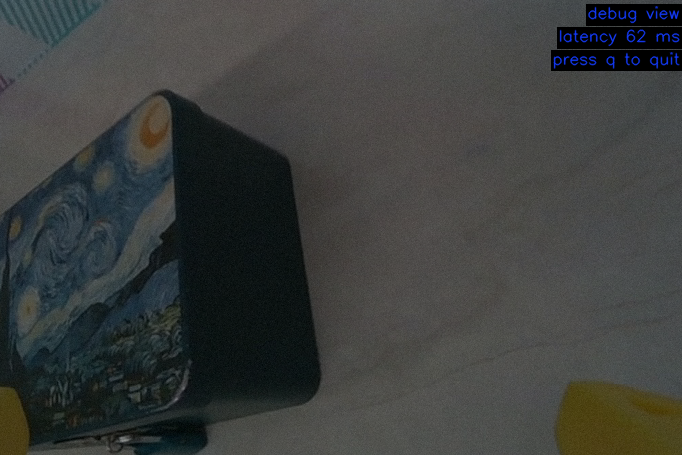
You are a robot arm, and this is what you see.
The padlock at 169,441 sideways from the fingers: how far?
left: 5.3 centimetres

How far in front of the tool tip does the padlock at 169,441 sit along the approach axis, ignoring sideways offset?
about 10.4 centimetres

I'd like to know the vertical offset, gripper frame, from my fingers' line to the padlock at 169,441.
down: 12.9 centimetres

